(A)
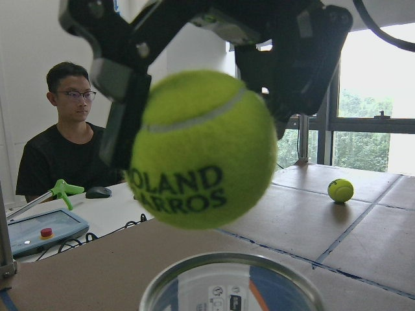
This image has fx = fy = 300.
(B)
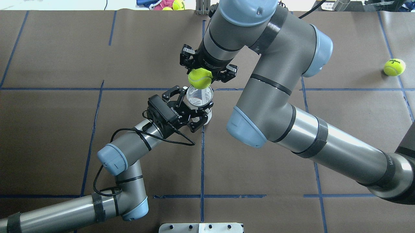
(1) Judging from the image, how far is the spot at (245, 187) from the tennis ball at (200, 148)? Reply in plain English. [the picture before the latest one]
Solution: 0.029 m or so.
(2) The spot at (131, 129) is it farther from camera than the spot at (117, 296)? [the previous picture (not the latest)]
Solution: No
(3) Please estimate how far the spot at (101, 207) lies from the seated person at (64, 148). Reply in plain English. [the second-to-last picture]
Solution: Looks like 0.414 m.
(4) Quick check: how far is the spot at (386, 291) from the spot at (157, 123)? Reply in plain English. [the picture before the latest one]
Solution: 0.481 m
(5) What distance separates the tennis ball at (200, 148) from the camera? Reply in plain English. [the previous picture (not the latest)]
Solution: I'd say 0.135 m.
